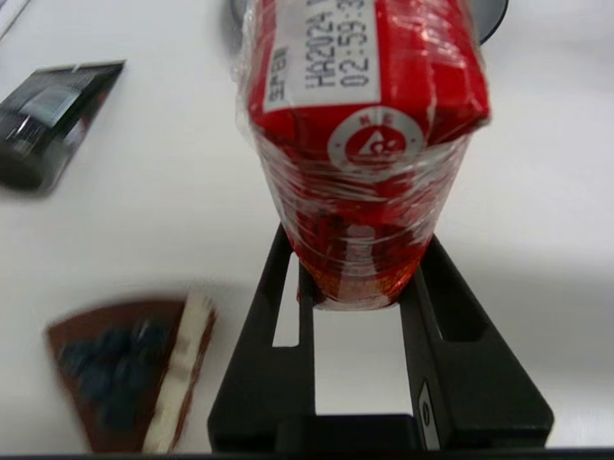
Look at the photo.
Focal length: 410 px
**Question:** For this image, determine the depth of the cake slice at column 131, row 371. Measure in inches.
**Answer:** 7.3

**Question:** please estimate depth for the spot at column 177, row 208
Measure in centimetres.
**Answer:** 28.1

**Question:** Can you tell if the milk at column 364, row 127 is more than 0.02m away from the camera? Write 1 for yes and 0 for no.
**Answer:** 1

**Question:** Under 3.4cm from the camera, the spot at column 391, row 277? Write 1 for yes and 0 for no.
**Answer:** 0

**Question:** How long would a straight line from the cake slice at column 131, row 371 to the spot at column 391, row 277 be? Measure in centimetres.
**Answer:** 14.9

